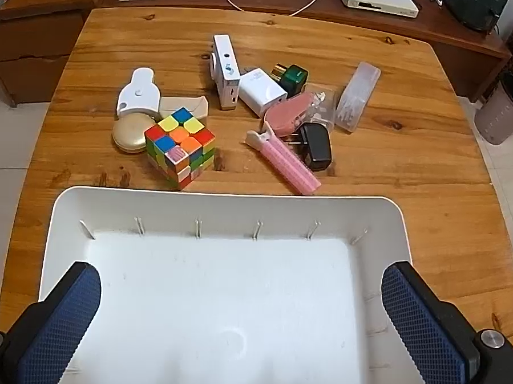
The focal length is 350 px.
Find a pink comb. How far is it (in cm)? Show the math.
Position in the image: (286, 162)
Endpoints: (255, 131), (316, 189)
Size in pixels = √((316 - 255)² + (189 - 131)²) = 84 px
Physical size ≈ 9.8 cm
Distance from the camera = focal length · physical size / size in pixels = 350 · 9.8 / 84 = 40.8 cm
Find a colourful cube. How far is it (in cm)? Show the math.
Position in the image: (181, 149)
Endpoints: (159, 123), (202, 170)
Size in pixels = √((202 - 159)² + (170 - 123)²) = 64 px
Physical size ≈ 7.0 cm
Distance from the camera = focal length · physical size / size in pixels = 350 · 7.0 / 64 = 38.3 cm
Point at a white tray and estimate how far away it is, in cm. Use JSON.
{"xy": [231, 358], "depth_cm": 29.8}
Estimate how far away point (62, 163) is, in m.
0.385
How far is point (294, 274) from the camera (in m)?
0.349
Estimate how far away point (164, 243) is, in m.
0.350
